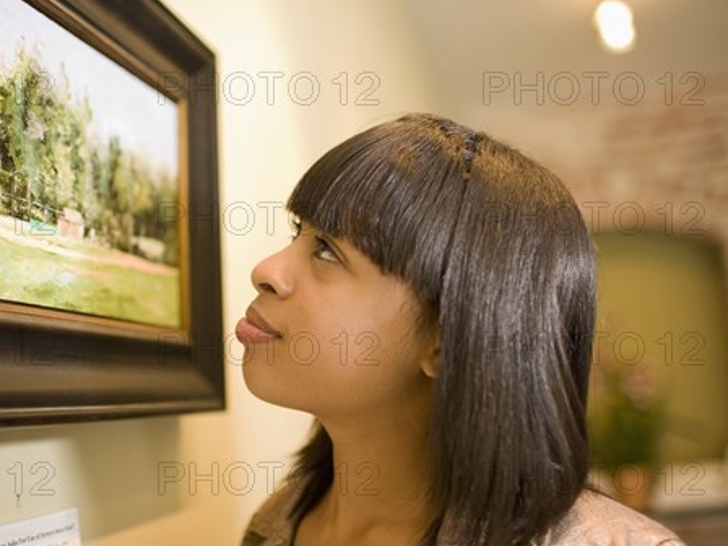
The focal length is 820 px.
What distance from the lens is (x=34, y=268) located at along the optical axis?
2.99ft

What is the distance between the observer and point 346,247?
1044 mm

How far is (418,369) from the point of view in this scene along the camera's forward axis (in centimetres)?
109

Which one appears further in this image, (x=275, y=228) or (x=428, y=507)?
(x=275, y=228)

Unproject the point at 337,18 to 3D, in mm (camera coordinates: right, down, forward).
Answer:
(-74, -700, 2233)

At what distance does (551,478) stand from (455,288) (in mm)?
254

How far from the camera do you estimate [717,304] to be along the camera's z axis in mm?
4266

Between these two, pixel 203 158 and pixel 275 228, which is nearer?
pixel 203 158

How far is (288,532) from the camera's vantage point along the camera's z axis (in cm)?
125

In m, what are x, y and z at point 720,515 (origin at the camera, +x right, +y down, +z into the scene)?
(1.63, 1.11, 3.84)

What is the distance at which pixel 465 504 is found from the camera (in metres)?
1.00

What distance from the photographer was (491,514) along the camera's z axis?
99 centimetres

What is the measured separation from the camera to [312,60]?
2.02m

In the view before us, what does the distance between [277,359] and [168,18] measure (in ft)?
1.82

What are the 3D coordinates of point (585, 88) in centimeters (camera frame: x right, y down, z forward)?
(108, -90, 405)

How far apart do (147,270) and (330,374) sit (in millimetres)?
333

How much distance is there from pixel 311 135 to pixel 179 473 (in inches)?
38.0

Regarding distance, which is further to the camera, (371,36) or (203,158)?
(371,36)

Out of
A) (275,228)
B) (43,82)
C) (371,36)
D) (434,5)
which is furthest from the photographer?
(434,5)

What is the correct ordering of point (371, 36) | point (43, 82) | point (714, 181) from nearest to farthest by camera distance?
point (43, 82), point (371, 36), point (714, 181)

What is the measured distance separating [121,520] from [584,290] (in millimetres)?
704

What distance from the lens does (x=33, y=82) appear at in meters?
0.94

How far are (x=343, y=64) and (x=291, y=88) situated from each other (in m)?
0.43
